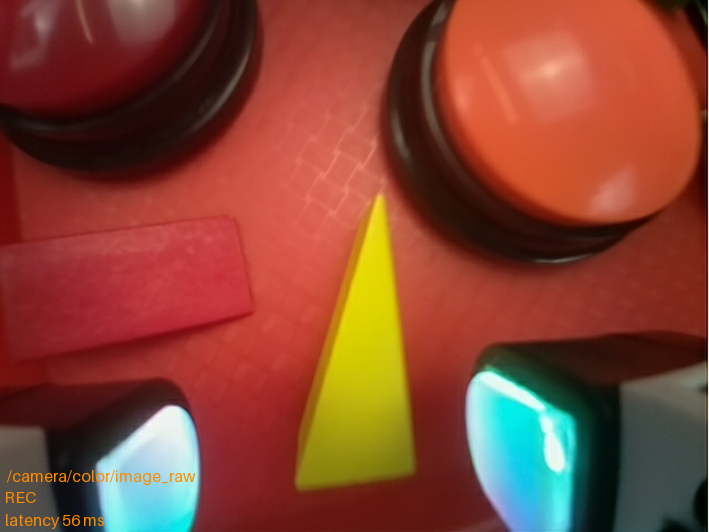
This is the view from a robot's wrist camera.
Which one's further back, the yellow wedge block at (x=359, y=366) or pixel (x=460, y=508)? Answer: pixel (x=460, y=508)
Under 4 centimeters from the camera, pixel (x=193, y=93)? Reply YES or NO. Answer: NO
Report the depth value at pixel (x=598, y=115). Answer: approximately 7.7 centimeters
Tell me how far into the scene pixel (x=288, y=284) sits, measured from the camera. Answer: approximately 10.5 centimeters
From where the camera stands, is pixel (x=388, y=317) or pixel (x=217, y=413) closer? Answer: pixel (x=388, y=317)
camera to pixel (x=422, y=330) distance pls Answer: approximately 10.5 centimeters
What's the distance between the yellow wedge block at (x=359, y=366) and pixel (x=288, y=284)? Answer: approximately 3.9 centimeters
